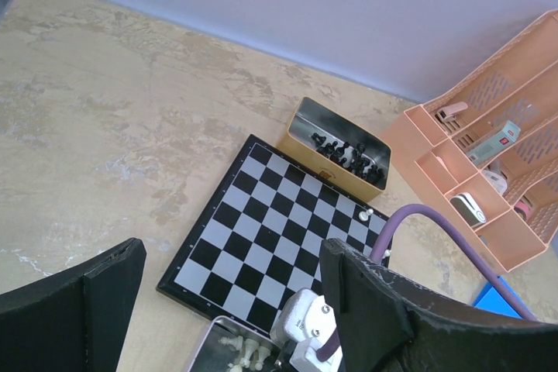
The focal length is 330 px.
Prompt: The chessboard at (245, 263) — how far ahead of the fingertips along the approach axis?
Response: It's 5.3 in.

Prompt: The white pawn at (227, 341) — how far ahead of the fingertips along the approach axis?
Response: It's 1.8 in.

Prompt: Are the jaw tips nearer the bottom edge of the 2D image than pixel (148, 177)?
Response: Yes.

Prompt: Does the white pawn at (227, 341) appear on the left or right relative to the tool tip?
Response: Hmm, left.

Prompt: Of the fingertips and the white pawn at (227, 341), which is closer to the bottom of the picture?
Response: The white pawn at (227, 341) is closer to the bottom edge than the fingertips.

